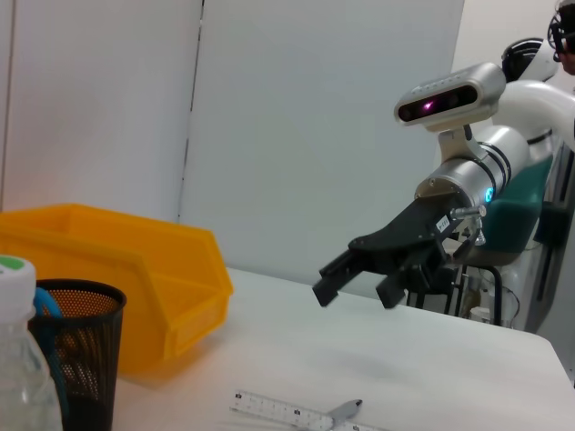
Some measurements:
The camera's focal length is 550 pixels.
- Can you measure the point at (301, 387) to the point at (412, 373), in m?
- 0.14 m.
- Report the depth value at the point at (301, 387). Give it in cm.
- 54 cm.
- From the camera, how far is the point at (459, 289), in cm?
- 260 cm.
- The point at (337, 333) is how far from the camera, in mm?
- 693 mm.
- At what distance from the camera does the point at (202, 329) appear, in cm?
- 55 cm.
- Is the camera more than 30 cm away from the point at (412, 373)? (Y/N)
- Y.
